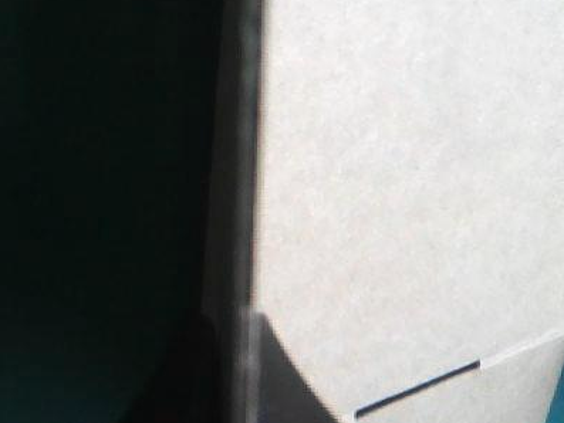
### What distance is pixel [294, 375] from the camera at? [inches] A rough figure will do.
4 in from the camera.

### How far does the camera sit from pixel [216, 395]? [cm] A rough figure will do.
Around 10 cm.

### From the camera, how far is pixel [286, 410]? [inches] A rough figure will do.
Close to 3 in.

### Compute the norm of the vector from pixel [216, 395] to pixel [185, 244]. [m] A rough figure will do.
That's roughly 0.07 m.

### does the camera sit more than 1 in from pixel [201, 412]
yes

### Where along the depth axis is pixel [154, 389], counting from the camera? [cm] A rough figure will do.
Pixel [154, 389] sits about 9 cm away.

